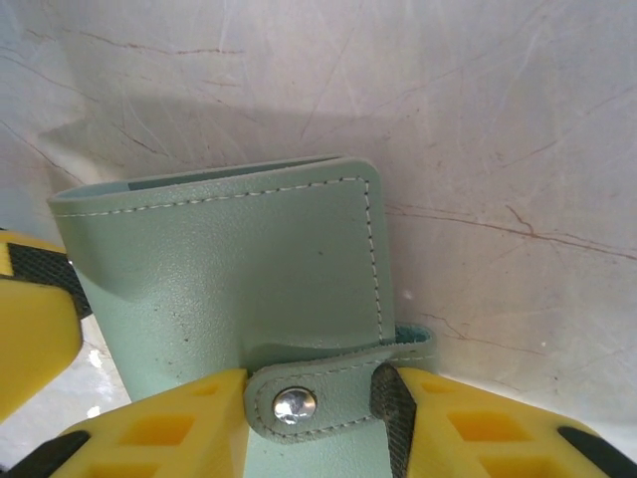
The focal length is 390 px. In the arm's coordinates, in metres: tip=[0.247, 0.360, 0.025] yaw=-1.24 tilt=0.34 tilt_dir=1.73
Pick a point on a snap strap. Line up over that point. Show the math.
Snap strap: pixel (328, 398)
Spot straight below the gripper: (320, 387)
Error right in the image ≈ 0.003 m
Error up in the image ≈ 0.000 m
Image right, in the arm's axes = (cos(yaw), sin(yaw)) = (cos(-1.24), sin(-1.24)) = (0.325, -0.946)
Image up, in the arm's axes = (-sin(yaw), cos(yaw)) = (0.946, 0.325)
Move = error right × image right + error up × image up = 0.003 × (0.325, -0.946) + 0.000 × (0.946, 0.325) = (0.001, -0.003) m
New position = tip + move = (0.247, 0.360) + (0.001, -0.003) = (0.248, 0.357) m
Length of the move = √(0.001² + (-0.003)²) = 0.003 m
Lined up before the move (within 0.02 m)? 0.003 < 0.02, so yes
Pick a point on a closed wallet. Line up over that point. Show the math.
Closed wallet: pixel (219, 269)
Spot straight below the gripper: (320, 387)
Error right in the image ≈ -0.022 m
Error up in the image ≈ 0.030 m
Image right, in the arm's axes = (cos(yaw), sin(yaw)) = (cos(-1.24), sin(-1.24)) = (0.325, -0.946)
Image up, in the arm's axes = (-sin(yaw), cos(yaw)) = (0.946, 0.325)
Move = error right × image right + error up × image up = -0.022 × (0.325, -0.946) + 0.030 × (0.946, 0.325) = (0.021, 0.031) m
New position = tip + move = (0.247, 0.360) + (0.021, 0.031) = (0.268, 0.391) m
Length of the move = √(0.021² + 0.031²) = 0.037 m
Lined up before the move (within 0.02 m)? 0.037 ≥ 0.02, so no
